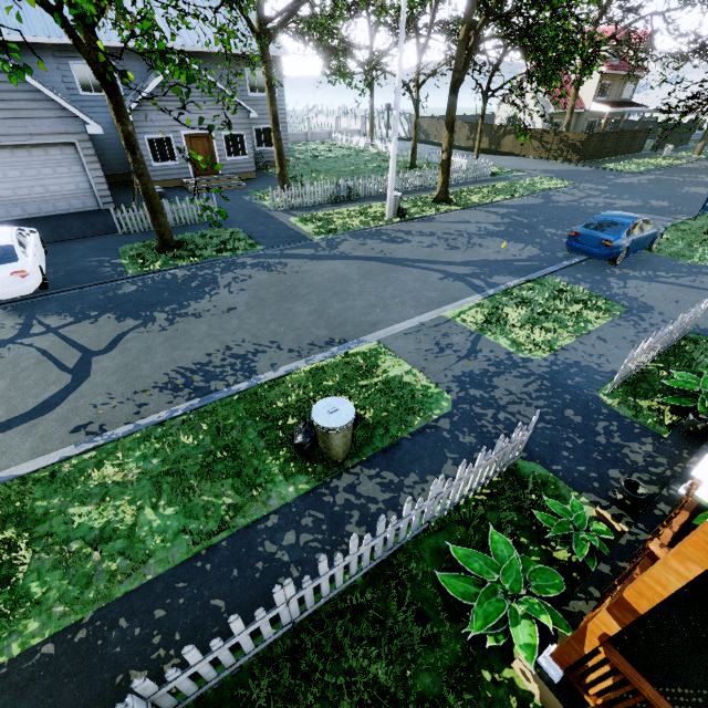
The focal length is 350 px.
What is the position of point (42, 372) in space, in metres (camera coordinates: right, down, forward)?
(-6.68, 0.39, 7.59)

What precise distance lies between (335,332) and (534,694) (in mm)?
7117

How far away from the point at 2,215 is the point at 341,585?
58.9ft

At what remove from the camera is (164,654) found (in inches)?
149

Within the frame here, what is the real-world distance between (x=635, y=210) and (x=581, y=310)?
538 inches

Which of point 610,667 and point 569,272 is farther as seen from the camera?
point 569,272

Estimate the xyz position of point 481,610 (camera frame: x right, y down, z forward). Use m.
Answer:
(1.28, 2.57, 3.55)

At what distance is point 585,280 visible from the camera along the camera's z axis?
11.5m

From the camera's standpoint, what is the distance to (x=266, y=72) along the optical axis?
15.6 metres

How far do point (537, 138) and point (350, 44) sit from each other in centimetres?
2688

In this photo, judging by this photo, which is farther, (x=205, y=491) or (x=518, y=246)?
(x=518, y=246)

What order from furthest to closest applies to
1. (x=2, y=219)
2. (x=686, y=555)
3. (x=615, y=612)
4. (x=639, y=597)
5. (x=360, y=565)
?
(x=2, y=219), (x=360, y=565), (x=615, y=612), (x=639, y=597), (x=686, y=555)

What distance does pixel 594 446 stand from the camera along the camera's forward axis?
6.02 meters

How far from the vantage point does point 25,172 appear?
43.2 ft

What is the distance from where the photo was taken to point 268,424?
645 cm

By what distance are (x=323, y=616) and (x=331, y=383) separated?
4.11 meters

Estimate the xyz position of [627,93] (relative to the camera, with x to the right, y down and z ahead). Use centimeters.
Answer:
(2879, -2739, 3722)

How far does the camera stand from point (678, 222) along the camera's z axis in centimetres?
1684

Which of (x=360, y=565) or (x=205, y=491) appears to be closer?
(x=360, y=565)

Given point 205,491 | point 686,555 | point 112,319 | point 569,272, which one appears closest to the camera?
point 686,555

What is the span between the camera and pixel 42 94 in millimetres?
12359

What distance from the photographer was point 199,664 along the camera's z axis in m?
3.09

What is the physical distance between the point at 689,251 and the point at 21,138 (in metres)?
25.1
